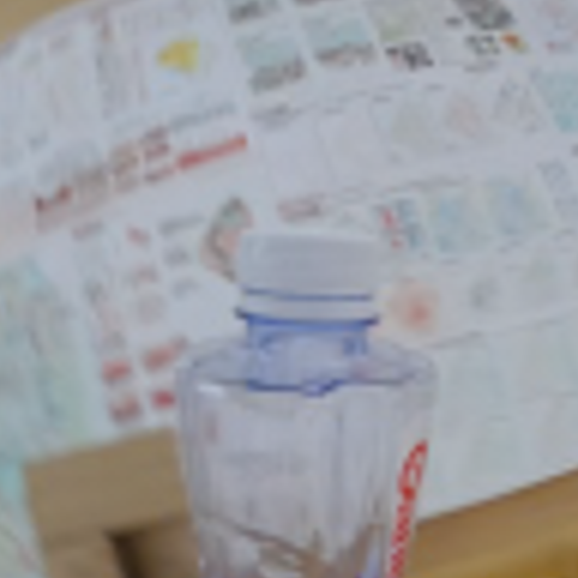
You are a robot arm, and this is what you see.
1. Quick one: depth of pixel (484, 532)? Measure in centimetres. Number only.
67.9
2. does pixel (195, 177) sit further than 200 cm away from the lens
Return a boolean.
False
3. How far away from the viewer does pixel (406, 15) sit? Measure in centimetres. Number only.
89.7
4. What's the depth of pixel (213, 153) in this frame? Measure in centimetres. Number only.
86.8
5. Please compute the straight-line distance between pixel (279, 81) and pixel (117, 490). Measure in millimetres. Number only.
712
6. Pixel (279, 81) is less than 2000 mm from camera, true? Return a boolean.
True
